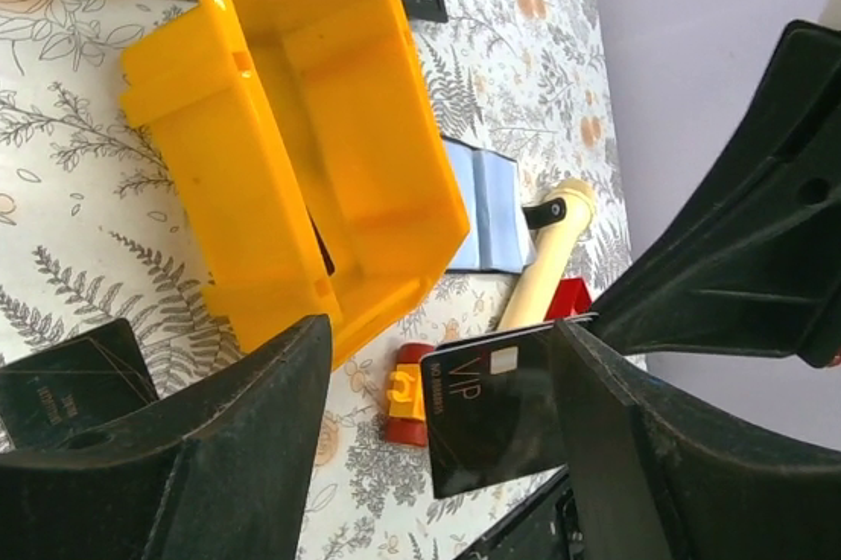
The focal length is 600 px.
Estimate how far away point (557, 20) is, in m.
0.692
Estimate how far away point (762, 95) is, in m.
0.192
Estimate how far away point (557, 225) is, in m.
0.544
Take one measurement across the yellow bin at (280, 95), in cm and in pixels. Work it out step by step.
Physical size ≈ 12.8 cm
Edge pixels: (180, 192), (433, 112)
Size in the image = √((433 − 180)² + (192 − 112)²) = 265 px
